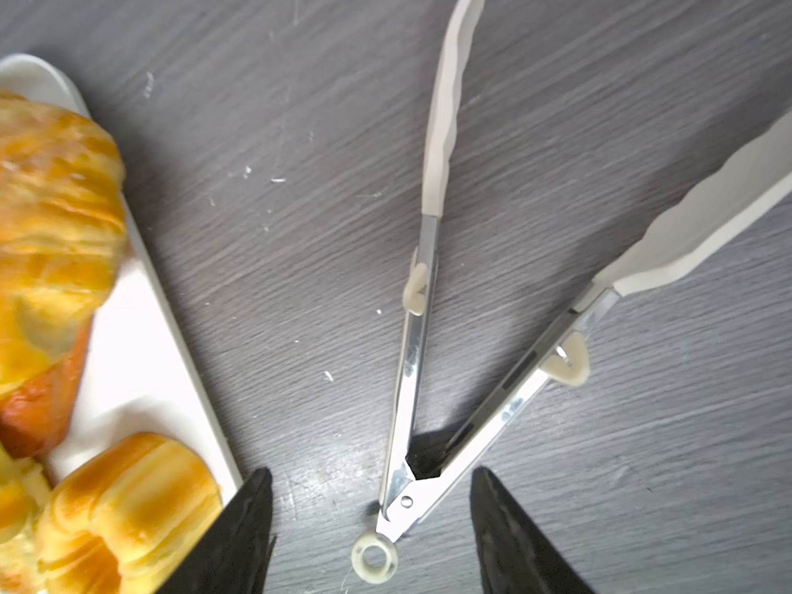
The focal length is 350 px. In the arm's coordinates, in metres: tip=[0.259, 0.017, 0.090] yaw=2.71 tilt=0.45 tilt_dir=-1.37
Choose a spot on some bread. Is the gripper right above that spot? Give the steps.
Bread: at (6, 280)
Going straight down, the gripper lands at: (411, 389)
Error right in the picture ~ -0.145 m
Error up in the picture ~ 0.049 m
Picture right, in the arm's axes = (cos(yaw), sin(yaw)) = (cos(2.71), sin(2.71)) = (-0.908, 0.418)
Picture up, in the arm's axes = (-sin(yaw), cos(yaw)) = (-0.418, -0.908)
Move = error right * picture right + error up * picture up = -0.145 * (-0.908, 0.418) + 0.049 * (-0.418, -0.908) = (0.111, -0.105) m
New position = tip + move = (0.259, 0.017) + (0.111, -0.105) = (0.370, -0.088) m
Distance to move = sqrt(0.111**2 + (-0.105)**2) = 0.153 m
Lined up (within 0.02 m)? 0.153 >= 0.02, so no
